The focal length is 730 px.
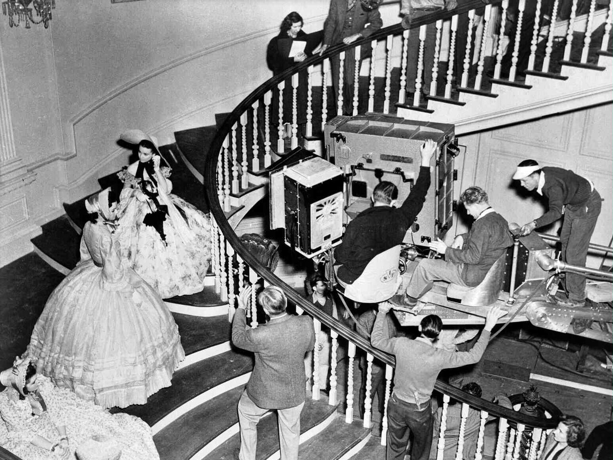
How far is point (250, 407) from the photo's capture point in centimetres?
454

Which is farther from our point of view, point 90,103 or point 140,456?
point 90,103

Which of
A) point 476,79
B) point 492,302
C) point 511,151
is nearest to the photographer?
point 492,302

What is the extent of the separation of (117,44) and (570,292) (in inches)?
186

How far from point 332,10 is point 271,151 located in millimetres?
1464

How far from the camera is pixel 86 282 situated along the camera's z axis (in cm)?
478

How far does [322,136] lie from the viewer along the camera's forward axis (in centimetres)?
689

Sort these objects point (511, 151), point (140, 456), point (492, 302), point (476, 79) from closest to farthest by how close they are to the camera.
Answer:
point (140, 456)
point (492, 302)
point (476, 79)
point (511, 151)

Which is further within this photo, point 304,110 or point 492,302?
point 304,110

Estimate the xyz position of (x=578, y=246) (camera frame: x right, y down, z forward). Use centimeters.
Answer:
(211, 13, 564)

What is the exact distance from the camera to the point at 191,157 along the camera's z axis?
730 cm

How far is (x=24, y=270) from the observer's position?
242 inches

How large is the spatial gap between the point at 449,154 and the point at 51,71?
11.6ft

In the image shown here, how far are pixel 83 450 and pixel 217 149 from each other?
268 centimetres

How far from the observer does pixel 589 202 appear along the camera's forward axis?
18.0ft

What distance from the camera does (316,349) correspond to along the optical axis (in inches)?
192

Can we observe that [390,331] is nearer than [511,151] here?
Yes

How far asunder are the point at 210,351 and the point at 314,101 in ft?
10.1

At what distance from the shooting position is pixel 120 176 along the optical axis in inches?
221

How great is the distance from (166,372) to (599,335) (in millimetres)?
3302

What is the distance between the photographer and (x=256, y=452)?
15.9 feet

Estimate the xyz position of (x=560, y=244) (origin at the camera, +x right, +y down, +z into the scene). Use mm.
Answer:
(2202, 122, 6303)

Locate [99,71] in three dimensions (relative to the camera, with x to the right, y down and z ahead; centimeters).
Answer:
(-198, -151, 694)
